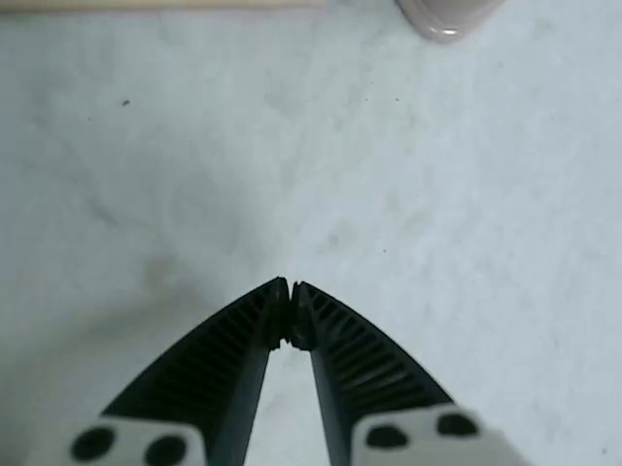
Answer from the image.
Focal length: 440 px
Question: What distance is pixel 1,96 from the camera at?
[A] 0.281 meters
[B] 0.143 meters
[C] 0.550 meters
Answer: B

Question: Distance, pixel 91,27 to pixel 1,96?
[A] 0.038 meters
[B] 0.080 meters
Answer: A

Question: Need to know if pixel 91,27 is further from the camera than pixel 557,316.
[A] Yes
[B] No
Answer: B

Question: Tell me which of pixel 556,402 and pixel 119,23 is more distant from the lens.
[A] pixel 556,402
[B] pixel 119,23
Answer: A

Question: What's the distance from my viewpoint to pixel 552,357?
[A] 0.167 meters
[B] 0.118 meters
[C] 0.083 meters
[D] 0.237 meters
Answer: D

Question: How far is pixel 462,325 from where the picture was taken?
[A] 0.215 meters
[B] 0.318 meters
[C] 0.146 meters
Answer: A

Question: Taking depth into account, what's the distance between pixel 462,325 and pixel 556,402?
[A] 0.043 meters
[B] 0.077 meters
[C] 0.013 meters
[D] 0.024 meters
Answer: B

